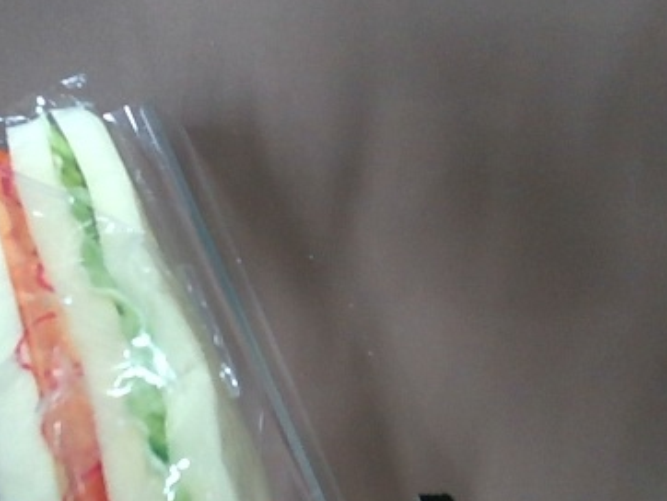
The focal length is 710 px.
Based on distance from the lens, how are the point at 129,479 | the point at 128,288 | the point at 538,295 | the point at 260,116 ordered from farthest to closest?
the point at 538,295
the point at 260,116
the point at 128,288
the point at 129,479

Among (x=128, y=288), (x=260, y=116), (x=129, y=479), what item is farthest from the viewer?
(x=260, y=116)

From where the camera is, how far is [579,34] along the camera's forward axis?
377 millimetres

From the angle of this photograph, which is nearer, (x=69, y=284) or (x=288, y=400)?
(x=69, y=284)

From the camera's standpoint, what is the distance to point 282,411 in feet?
1.266

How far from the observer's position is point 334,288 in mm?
381

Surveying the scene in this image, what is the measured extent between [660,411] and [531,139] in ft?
0.550

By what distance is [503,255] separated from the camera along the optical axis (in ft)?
1.273

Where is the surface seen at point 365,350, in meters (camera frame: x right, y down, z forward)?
(0.017, 0.054, 0.387)

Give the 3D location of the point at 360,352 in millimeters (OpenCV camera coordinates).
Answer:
(14, 55, 387)

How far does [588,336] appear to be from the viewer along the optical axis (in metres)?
0.398

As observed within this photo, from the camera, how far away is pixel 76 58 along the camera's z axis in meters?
0.353

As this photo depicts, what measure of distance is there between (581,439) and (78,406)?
329 mm

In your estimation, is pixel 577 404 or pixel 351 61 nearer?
pixel 351 61

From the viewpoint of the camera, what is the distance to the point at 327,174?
1.224 ft

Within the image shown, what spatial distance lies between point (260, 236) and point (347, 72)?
9.5 centimetres

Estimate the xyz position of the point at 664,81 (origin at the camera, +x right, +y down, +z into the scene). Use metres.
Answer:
(0.169, -0.087, 0.385)

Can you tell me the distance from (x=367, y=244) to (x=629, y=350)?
155mm

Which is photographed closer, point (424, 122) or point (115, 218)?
point (115, 218)

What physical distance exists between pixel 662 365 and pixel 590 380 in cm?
4.0

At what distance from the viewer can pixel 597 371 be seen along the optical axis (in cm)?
40.1

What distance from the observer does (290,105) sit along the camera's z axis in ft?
1.203

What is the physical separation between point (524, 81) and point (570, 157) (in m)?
0.046
